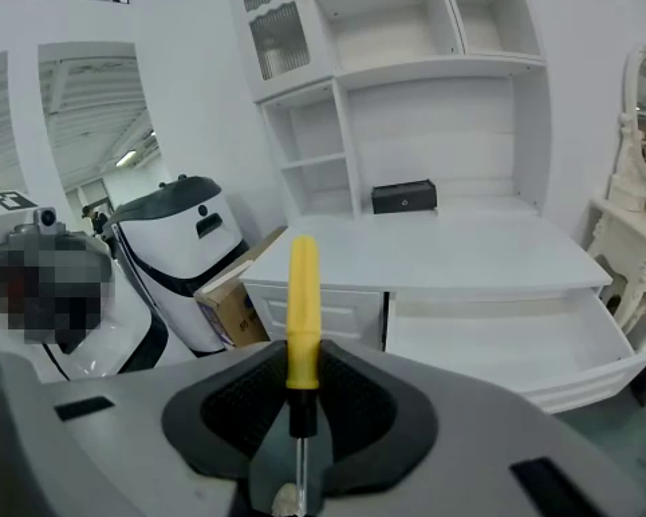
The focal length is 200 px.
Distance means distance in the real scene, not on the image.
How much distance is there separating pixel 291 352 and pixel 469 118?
0.961 m

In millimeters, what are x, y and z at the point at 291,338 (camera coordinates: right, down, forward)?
(-17, 45, 109)

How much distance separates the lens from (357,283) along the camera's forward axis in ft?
1.483

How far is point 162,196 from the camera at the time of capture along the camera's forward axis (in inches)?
26.11

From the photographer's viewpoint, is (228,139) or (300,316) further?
(228,139)

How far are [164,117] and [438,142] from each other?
5.494ft

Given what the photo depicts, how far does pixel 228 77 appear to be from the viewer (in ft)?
2.501

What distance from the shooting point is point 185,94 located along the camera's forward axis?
858mm

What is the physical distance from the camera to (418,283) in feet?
1.356

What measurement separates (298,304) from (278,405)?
59 millimetres

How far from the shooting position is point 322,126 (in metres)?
0.776

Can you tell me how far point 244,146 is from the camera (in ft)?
3.146

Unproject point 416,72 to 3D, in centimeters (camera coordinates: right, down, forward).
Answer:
(32.2, -60.6, 49.3)

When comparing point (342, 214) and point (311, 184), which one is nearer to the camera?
point (342, 214)

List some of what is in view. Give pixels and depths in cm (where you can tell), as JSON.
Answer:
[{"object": "drawer", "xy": [505, 331]}, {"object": "screwdriver", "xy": [302, 311], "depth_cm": 11.3}]

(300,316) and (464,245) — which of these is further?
(464,245)

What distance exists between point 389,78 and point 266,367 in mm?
860

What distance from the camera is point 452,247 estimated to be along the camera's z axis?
1.612ft
